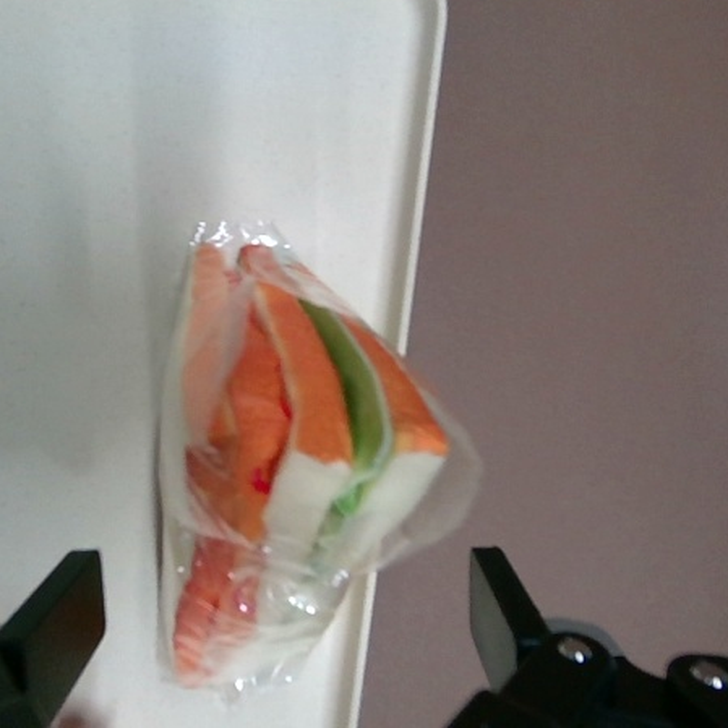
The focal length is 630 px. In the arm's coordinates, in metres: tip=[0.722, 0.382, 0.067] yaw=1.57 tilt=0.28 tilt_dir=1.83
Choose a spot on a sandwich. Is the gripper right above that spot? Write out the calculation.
Sandwich: at (291, 485)
Spot straight below the gripper: (292, 554)
Error right in the image ≈ -0.006 m
Error up in the image ≈ 0.026 m
Image right, in the arm's axes = (cos(yaw), sin(yaw)) = (cos(1.57), sin(1.57)) = (0.001, 1.000)
Image up, in the arm's axes = (-sin(yaw), cos(yaw)) = (-1.000, 0.001)
Move = error right × image right + error up × image up = -0.006 × (0.001, 1.000) + 0.026 × (-1.000, 0.001) = (-0.026, -0.006) m
New position = tip + move = (0.722, 0.382) + (-0.026, -0.006) = (0.696, 0.376) m
Distance to move = √((-0.026)² + (-0.006)²) = 0.027 m
Lined up (within 0.02 m)? 0.027 ≥ 0.02, so no
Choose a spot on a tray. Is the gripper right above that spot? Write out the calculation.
Tray: at (2, 192)
Spot straight below the gripper: (292, 554)
Error right in the image ≈ -0.078 m
Error up in the image ≈ 0.100 m
Image right, in the arm's axes = (cos(yaw), sin(yaw)) = (cos(1.57), sin(1.57)) = (0.001, 1.000)
Image up, in the arm's axes = (-sin(yaw), cos(yaw)) = (-1.000, 0.001)
Move = error right × image right + error up × image up = -0.078 × (0.001, 1.000) + 0.100 × (-1.000, 0.001) = (-0.100, -0.078) m
New position = tip + move = (0.722, 0.382) + (-0.100, -0.078) = (0.622, 0.304) m
Distance to move = √((-0.100)² + (-0.078)²) = 0.127 m
Lined up (within 0.02 m)? 0.127 ≥ 0.02, so no
